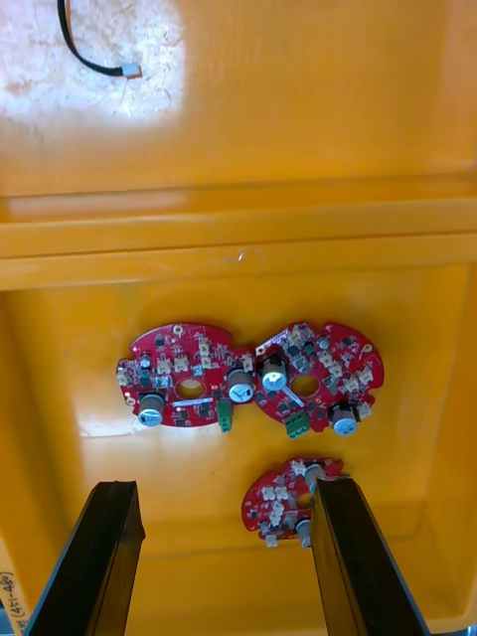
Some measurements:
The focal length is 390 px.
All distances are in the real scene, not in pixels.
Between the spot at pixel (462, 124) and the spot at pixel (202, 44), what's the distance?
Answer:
151 millimetres.
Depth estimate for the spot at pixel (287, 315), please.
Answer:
257 millimetres.
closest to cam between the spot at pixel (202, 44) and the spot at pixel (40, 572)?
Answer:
The spot at pixel (202, 44).
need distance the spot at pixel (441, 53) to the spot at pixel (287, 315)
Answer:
167 millimetres.
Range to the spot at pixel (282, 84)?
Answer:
207 millimetres.
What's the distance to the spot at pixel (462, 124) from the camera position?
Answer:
218 millimetres.
